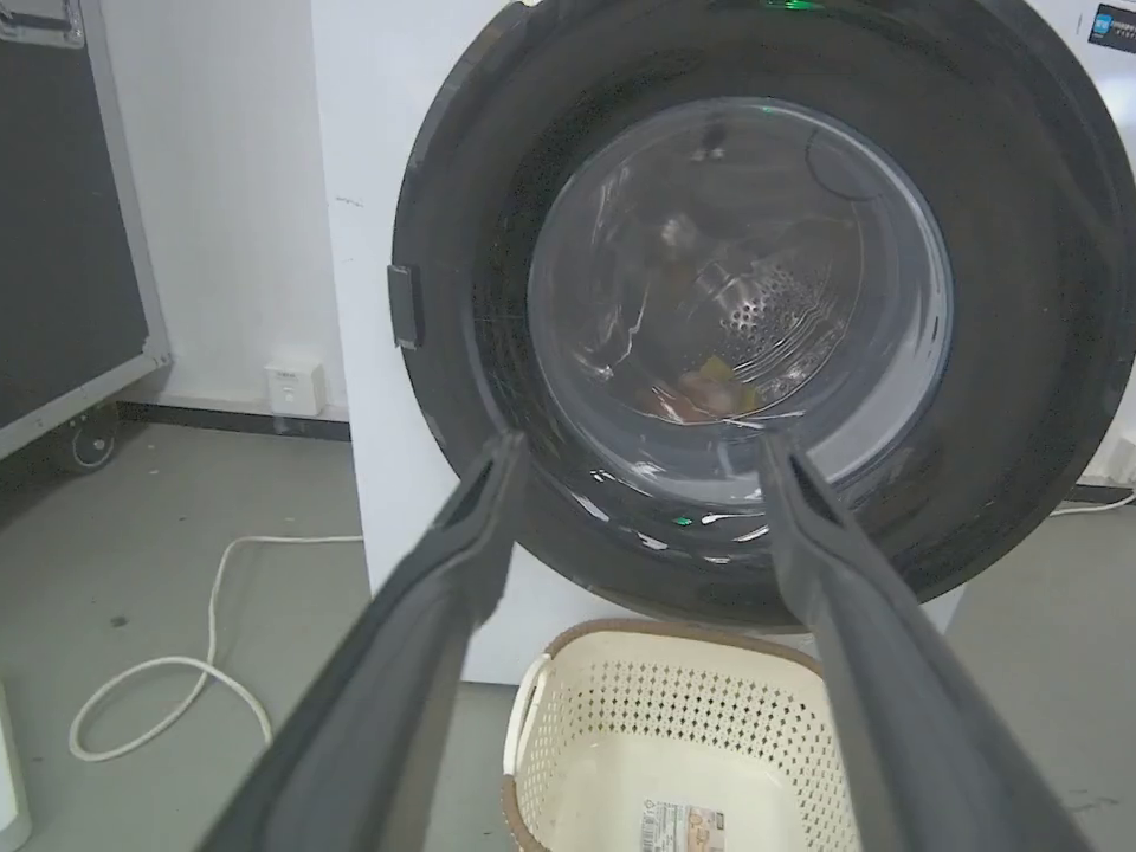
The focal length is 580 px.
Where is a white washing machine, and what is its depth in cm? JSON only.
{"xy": [770, 217], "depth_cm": 45.9}
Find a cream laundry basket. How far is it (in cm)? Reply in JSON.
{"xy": [670, 737], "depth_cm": 63.5}
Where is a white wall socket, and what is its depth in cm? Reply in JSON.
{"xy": [297, 380], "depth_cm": 107.6}
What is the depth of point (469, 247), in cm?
42.6
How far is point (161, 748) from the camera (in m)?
0.576
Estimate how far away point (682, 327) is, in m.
0.508
